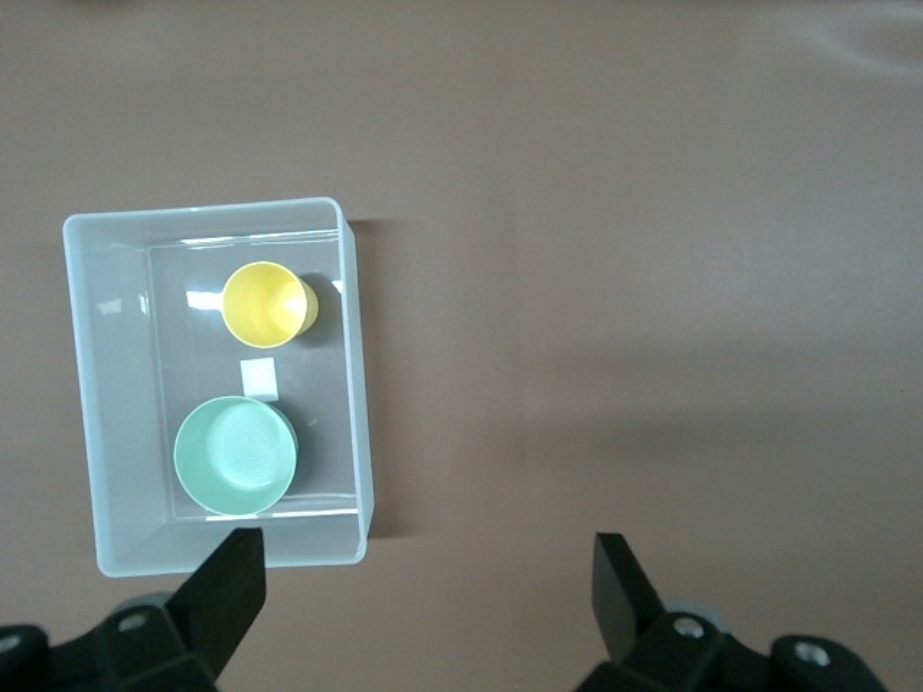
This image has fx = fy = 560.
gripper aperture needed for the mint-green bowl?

0.117 m

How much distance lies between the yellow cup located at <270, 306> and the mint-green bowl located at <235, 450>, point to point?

0.159 m

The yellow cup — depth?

0.568 m

